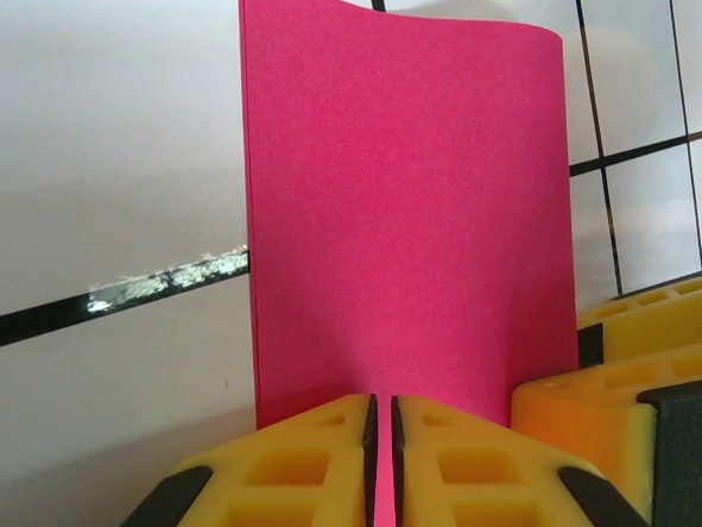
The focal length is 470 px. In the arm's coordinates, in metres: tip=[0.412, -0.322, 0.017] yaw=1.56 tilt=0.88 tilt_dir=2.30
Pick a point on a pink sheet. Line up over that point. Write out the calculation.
Pink sheet: pixel (408, 152)
Where the gripper would land: (367, 410)
Gap right in the picture: about 0.011 m
Gap up in the picture: about 0.056 m
Picture right, in the arm's axes = (cos(yaw), sin(yaw)) = (cos(1.56), sin(1.56)) = (0.011, 1.000)
Picture up, in the arm's axes = (-sin(yaw), cos(yaw)) = (-1.000, 0.011)
Move = gap right * picture right + gap up * picture up = 0.011 * (0.011, 1.000) + 0.056 * (-1.000, 0.011) = (-0.056, 0.012) m
New position = tip + move = (0.412, -0.322) + (-0.056, 0.012) = (0.356, -0.310) m
Length of the move = sqrt((-0.056)^2 + 0.012^2) = 0.057 m
Lined up before moving (within 0.02 m)? 0.057 >= 0.02, so no
